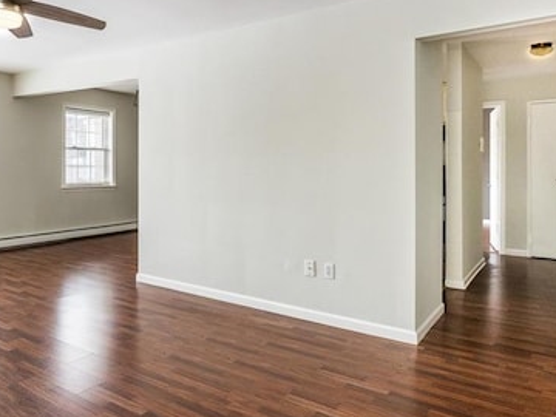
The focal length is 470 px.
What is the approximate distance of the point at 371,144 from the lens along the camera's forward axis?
3616mm

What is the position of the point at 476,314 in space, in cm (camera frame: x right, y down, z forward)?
(161, 86, 431)

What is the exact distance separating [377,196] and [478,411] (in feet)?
4.95

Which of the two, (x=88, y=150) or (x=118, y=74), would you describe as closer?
(x=118, y=74)

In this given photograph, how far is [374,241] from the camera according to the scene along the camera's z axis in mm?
3672

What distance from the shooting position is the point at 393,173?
356 cm

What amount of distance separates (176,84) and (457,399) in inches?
136

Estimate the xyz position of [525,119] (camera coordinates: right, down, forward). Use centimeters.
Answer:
(323, -121, 678)

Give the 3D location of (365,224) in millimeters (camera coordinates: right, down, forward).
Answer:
(628, 111, 3699)

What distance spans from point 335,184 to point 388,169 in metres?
0.42

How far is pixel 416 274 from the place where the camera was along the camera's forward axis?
3563 mm

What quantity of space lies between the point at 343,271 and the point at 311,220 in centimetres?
47

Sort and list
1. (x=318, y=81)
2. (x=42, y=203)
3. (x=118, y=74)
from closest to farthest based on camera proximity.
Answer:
(x=318, y=81), (x=118, y=74), (x=42, y=203)

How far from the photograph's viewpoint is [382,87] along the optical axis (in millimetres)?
3542

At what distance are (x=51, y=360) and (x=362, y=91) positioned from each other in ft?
9.41

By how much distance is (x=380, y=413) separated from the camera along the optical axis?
257 centimetres

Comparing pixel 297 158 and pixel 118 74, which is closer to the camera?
pixel 297 158

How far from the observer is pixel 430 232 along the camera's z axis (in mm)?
3891

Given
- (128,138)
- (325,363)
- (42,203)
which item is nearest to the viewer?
(325,363)

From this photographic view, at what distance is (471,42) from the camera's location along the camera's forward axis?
15.8 ft

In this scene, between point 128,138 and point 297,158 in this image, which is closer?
point 297,158

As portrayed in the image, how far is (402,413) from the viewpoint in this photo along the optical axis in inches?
102

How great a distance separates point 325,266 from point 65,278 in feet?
9.57
